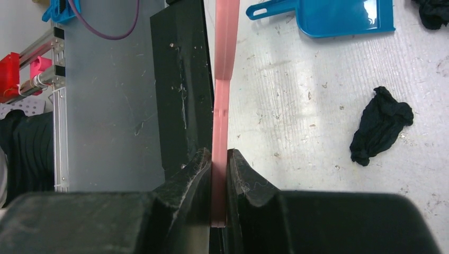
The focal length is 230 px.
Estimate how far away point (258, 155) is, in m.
0.36
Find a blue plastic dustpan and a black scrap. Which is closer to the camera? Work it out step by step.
Blue plastic dustpan: at (328, 18), depth: about 31.3 cm
Black scrap: at (387, 116), depth: about 26.6 cm
Comparison: 26.6 < 31.3
Closer to the camera: black scrap
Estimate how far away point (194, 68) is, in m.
0.43
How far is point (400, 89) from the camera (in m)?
0.27
